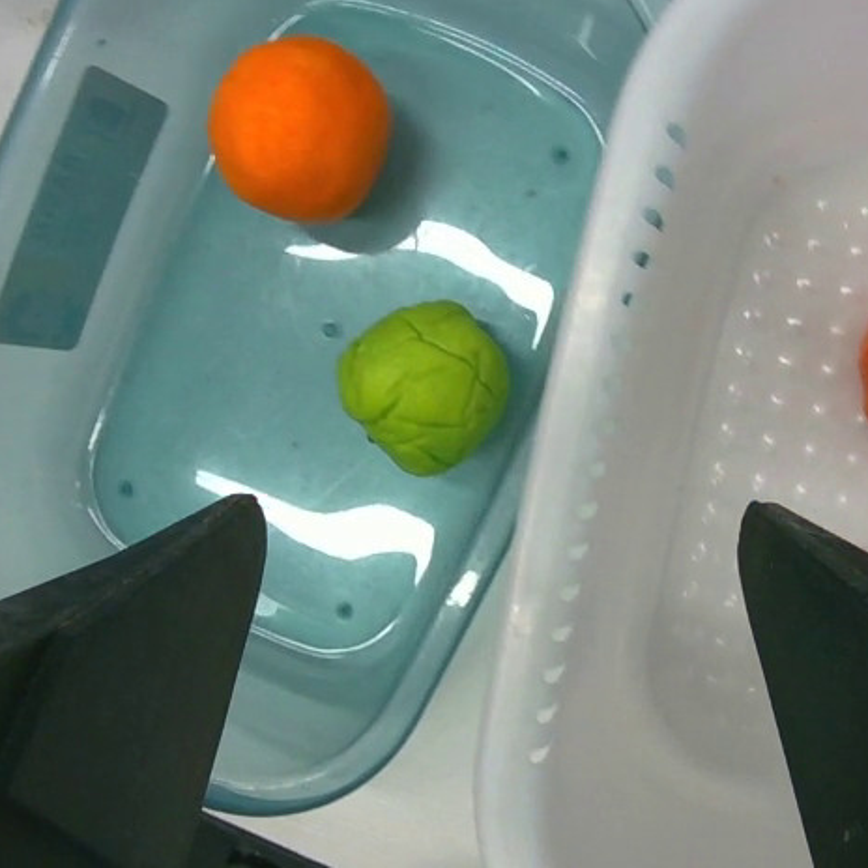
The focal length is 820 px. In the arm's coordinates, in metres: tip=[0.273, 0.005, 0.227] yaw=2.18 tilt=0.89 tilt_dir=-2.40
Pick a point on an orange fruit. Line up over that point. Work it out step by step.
Orange fruit: at (302, 126)
Spot straight below the gripper: (548, 485)
Error right in the picture ≈ -0.105 m
Error up in the picture ≈ 0.132 m
Picture right, in the arm's axes = (cos(yaw), sin(yaw)) = (cos(2.18), sin(2.18)) = (-0.572, 0.820)
Picture up, in the arm's axes = (-sin(yaw), cos(yaw)) = (-0.820, -0.572)
Move = error right · picture right + error up · picture up = -0.105 · (-0.572, 0.820) + 0.132 · (-0.820, -0.572) = (-0.048, -0.162) m
Goal = tip + move = (0.273, 0.005) + (-0.048, -0.162) = (0.225, -0.157) m
Distance to move = √((-0.048)² + (-0.162)²) = 0.169 m
Lined up to begin with (within 0.02 m)? 0.169 ≥ 0.02, so no
